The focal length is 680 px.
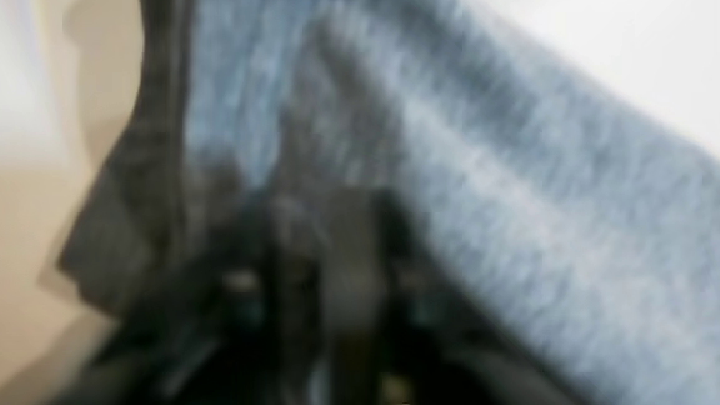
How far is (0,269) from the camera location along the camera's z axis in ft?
0.505

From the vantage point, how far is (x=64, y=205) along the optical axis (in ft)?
0.529

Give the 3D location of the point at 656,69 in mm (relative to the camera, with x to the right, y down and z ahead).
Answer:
(85, -37, 206)

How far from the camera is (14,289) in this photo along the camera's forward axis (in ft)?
0.502

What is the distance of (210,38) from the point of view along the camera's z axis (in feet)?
0.435

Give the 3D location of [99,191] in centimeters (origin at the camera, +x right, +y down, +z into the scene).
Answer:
(-6.1, -0.2, 15.6)

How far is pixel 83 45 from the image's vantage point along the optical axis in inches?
6.83

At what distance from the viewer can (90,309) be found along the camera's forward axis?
152mm

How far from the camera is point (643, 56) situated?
0.206 meters

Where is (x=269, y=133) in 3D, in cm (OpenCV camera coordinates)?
(-1.9, -1.4, 13.9)

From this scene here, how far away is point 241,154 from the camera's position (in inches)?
5.39

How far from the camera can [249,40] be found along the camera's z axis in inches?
5.35

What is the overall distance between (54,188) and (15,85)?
0.092 feet
